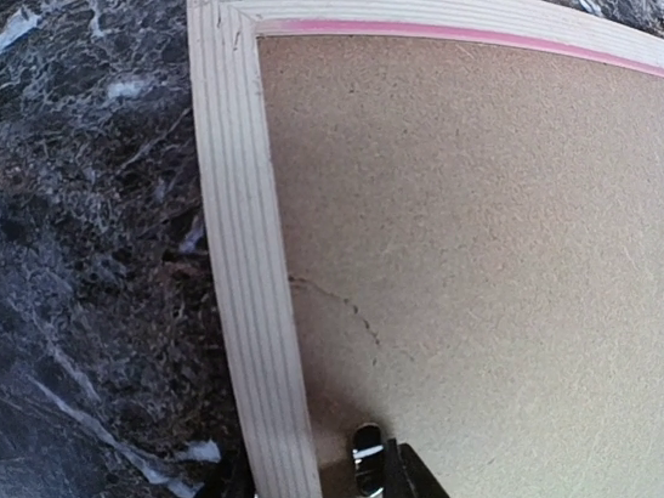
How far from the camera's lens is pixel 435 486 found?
0.071 metres

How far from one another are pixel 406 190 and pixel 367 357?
4.3 cm

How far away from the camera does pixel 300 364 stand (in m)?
0.097

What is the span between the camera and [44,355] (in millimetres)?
84

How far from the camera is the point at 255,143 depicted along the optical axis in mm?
92

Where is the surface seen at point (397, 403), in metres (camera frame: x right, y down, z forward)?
(0.017, 0.040, 0.103)

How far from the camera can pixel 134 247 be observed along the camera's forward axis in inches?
3.53

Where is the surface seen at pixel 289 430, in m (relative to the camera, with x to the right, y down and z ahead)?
(-0.010, 0.043, 0.092)

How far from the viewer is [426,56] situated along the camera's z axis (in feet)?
0.343

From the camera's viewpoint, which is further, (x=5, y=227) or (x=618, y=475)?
(x=618, y=475)

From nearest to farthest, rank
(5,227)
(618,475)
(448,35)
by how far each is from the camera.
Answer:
(5,227), (448,35), (618,475)

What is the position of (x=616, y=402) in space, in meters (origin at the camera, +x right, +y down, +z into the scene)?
(0.109, 0.058, 0.127)

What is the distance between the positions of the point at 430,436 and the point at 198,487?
6.5cm

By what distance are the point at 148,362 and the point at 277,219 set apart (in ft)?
0.153

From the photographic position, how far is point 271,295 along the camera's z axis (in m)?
0.092

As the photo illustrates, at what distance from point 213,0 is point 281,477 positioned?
4.76 inches

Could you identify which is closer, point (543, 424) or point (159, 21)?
point (159, 21)

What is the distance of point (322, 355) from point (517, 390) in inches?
2.46

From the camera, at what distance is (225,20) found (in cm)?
8.9

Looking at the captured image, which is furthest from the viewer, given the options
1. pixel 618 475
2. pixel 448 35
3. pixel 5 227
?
pixel 618 475

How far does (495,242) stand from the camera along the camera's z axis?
0.360ft

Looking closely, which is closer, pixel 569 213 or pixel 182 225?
pixel 182 225

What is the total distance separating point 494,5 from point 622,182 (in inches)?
3.01
